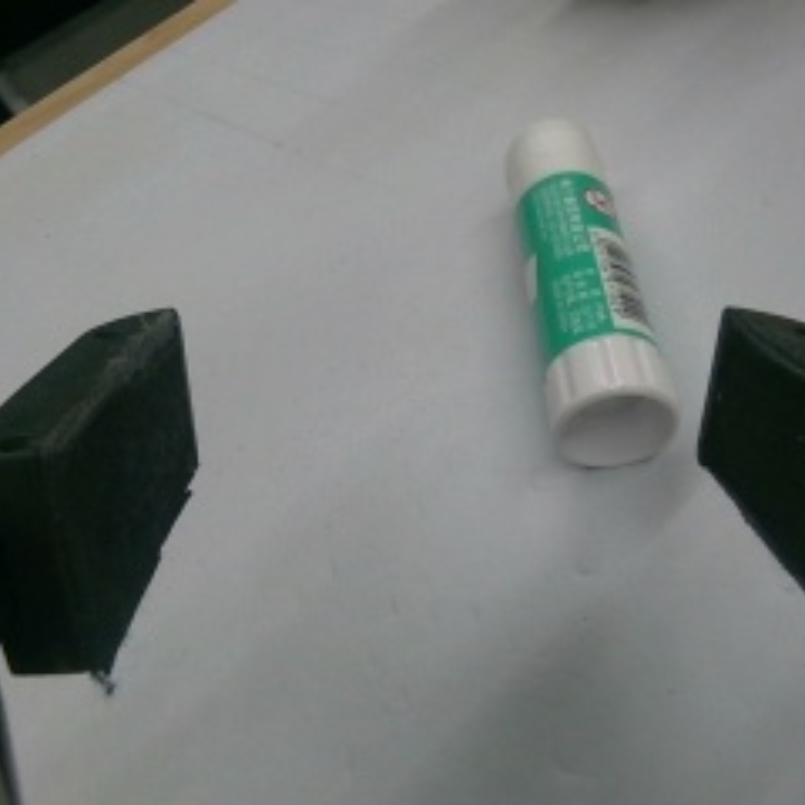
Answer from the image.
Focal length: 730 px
Input: What width must the gripper clear to close on the glue stick (inches)?
Output: For the glue stick, the width is 0.9 in.
Input: What is the depth value of the glue stick (inches)?
Output: The distance between the camera and the glue stick comes out to 6.1 in.
